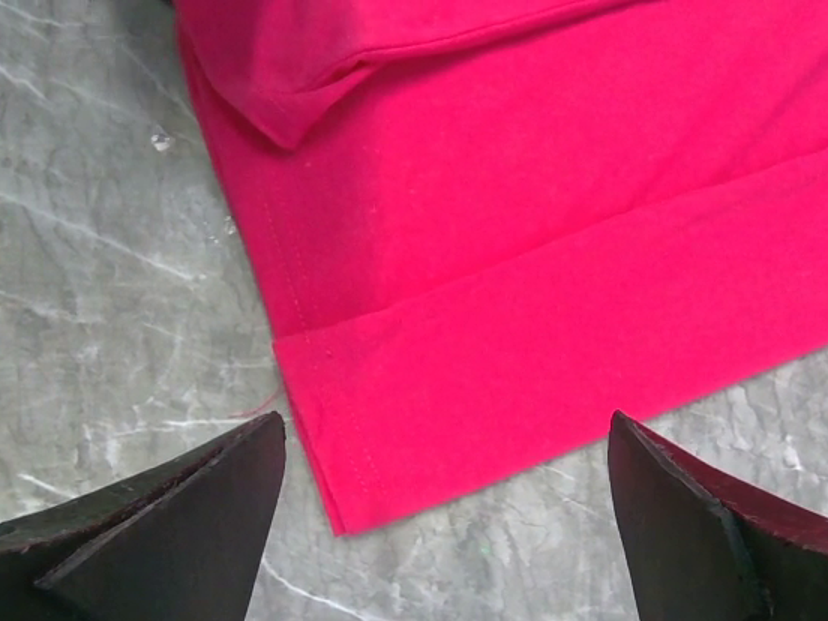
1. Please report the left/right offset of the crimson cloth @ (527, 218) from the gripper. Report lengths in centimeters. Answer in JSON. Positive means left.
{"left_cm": -3.2}
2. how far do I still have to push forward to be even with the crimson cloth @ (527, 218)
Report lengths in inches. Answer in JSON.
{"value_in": 5.0}
